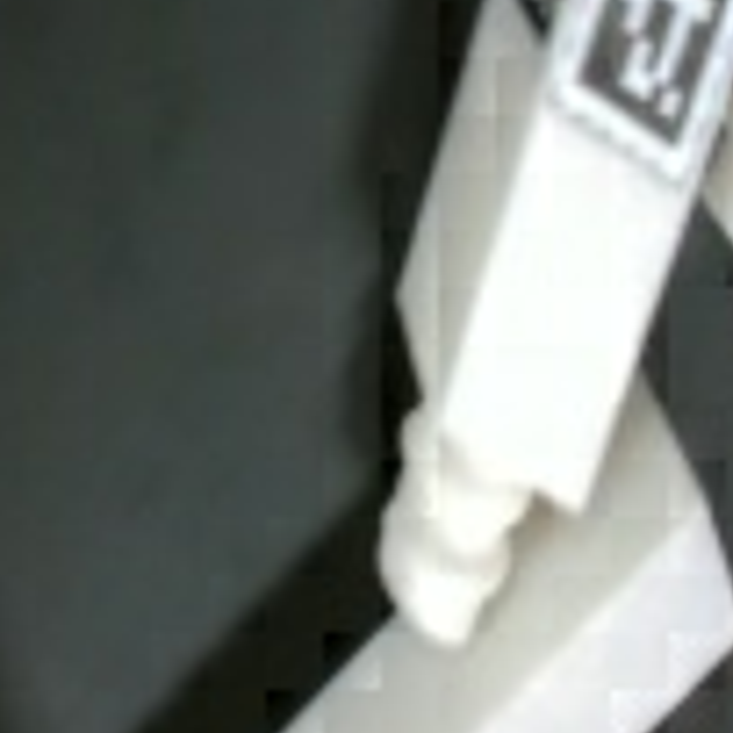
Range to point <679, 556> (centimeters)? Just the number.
22.1
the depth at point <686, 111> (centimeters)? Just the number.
19.7
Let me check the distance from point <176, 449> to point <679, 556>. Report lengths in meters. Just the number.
0.096
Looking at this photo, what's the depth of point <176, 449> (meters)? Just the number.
0.228
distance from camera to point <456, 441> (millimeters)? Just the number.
207
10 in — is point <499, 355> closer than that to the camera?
Yes
